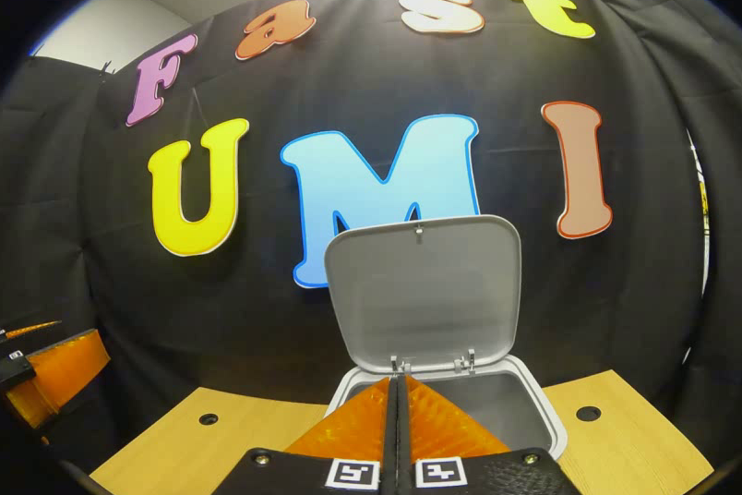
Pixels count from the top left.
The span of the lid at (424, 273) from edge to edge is 0.186 m.
